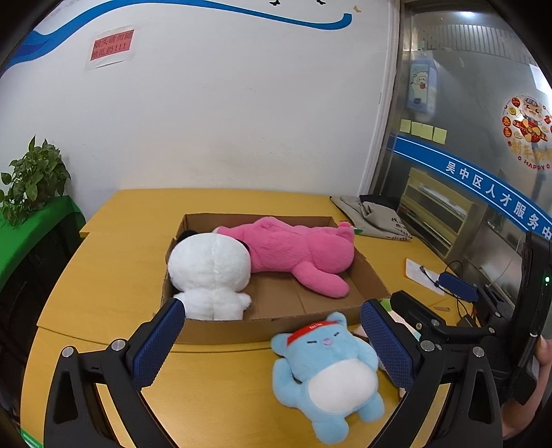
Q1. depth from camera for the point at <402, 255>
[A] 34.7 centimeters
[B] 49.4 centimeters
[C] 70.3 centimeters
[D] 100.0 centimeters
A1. C

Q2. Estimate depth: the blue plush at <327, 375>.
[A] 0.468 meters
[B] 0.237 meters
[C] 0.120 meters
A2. B

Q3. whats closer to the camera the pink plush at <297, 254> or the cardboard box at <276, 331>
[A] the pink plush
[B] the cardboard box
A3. B

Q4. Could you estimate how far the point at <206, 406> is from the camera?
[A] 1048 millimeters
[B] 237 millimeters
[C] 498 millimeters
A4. B

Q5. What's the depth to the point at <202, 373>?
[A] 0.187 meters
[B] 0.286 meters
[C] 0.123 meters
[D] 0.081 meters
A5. B

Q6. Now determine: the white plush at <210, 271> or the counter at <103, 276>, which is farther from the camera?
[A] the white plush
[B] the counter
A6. B

